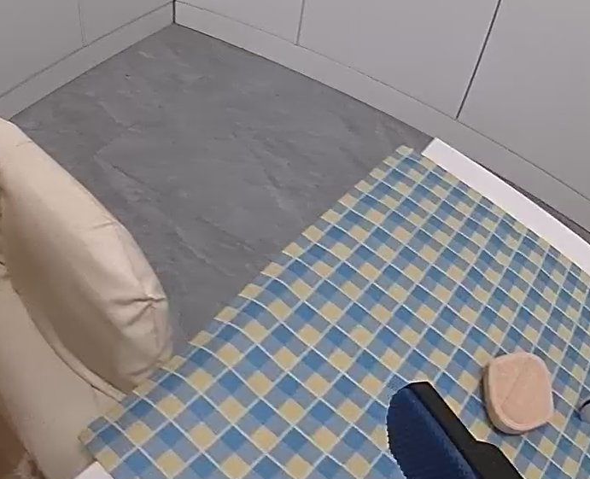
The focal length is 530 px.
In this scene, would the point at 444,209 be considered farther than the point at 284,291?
Yes

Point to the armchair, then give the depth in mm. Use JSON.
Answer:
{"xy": [37, 224], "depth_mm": 325}

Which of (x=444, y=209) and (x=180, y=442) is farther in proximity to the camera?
(x=444, y=209)

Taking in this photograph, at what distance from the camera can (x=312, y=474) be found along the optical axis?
314 mm

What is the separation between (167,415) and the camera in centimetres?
31.7

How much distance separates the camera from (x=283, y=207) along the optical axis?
1100 millimetres

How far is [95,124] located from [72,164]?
0.477 feet

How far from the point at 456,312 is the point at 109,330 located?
0.890 feet

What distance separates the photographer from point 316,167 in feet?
3.923

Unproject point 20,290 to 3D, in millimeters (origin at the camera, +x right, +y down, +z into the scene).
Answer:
(-218, 43, 380)

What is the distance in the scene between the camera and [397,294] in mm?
420

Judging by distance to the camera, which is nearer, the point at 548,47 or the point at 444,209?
the point at 444,209

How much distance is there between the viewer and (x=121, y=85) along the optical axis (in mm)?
1278

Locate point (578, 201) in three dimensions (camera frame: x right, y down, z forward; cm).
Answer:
(73.9, -8.9, 120.9)

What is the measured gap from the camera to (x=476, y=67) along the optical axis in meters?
1.156

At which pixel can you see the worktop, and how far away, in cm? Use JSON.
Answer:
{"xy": [293, 463], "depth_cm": 31.7}

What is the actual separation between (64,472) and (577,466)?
39.1cm

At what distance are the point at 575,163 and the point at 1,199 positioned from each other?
1236mm

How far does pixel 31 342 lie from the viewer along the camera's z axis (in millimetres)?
377
